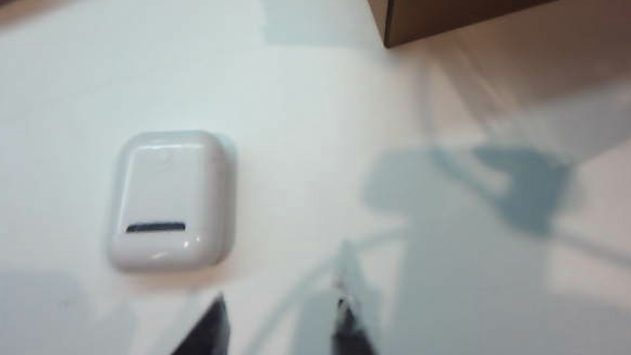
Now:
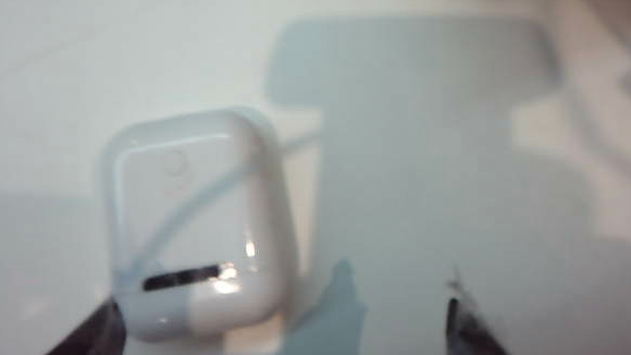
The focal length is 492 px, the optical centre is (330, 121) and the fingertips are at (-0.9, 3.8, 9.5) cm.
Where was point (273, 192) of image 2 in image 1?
[223, 185]
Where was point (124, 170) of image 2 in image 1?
[134, 159]
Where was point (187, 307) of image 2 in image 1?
[151, 247]
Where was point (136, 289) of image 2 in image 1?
[121, 231]
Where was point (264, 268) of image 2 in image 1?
[206, 232]
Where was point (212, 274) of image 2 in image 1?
[172, 229]
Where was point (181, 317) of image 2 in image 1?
[145, 252]
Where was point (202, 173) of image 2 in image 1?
[179, 166]
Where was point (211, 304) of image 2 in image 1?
[165, 248]
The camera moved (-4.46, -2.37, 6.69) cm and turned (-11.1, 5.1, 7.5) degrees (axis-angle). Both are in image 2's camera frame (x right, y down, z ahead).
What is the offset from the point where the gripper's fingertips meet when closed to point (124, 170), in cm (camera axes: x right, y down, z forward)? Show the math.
In image 1: (134, 159)
Lens distortion: small
Corrected for the turn = (134, 159) rotated by (11.1, -5.1, -7.5) degrees = (82, 92)
Disparity in y = 92 - 170 = -78 px
Pixels from centre = 92 - 121 = -29 px
Depth = (focal length · move down - pixels from centre · move ahead) / disparity = (492 · (-2.37) - (-29) · 6.69) / (-78) = (-1166.04 - (-194.01)) / (-78) = -972.03 / (-78) = 12.5 cm
Right of the camera = (x - centre x) · depth / focal length = (124 - 330) · 12.5 / 492 = -5.2 cm
Down from the camera = (y - centre y) · depth / focal length = (170 - 121) · 12.5 / 492 = 1.2 cm
Offset = (right, down, depth) - fingertips = (-5.2, 1.2, 12.5) - (-0.9, 3.8, 9.5) = (-4.3, -2.6, 3.0) cm
Would the fingertips close on that exact spot? no
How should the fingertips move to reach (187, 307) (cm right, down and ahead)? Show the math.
In image 1: (151, 247)
Lens distortion: small
Corrected for the turn = (151, 247) rotated by (11.1, -5.1, -7.5) degrees = (119, 177)
Disparity in y = 177 - 307 = -130 px
Pixels from centre = 177 - 121 = 56 px
Depth = (focal length · move down - pixels from centre · move ahead) / disparity = (492 · (-2.37) - 56 · 6.69) / (-130) = (-1166.04 - 374.64) / (-130) = -1540.68 / (-130) = 11.9 cm
Right of the camera = (x - centre x) · depth / focal length = (187 - 330) · 11.9 / 492 = -3.5 cm
Down from the camera = (y - centre y) · depth / focal length = (307 - 121) · 11.9 / 492 = 4.5 cm
Offset = (right, down, depth) - fingertips = (-3.5, 4.5, 11.9) - (-0.9, 3.8, 9.5) = (-2.6, 0.7, 2.4) cm
Would the fingertips close on that exact spot? no
